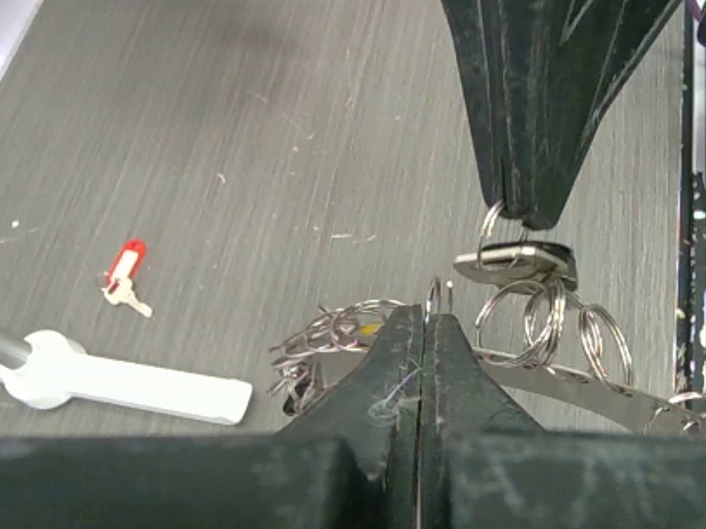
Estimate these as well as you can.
The distance between the lens and point (x=283, y=276) is 57 centimetres.
The estimated depth of the small dark-headed key at pixel (x=517, y=261) from the camera is 15 centimetres.
In this image, the depth of point (x=35, y=297) is roughly 63 centimetres.
From the viewpoint of this photo, point (x=503, y=326) is 50 centimetres away.
The camera's distance to the red-tagged key at pixel (x=127, y=269) comes out to 61 centimetres.
Point (x=21, y=167) appears at a camera distance of 71 centimetres.
Looking through the camera, point (x=233, y=122) is about 65 centimetres away.
Point (x=233, y=13) is at a depth of 72 centimetres.
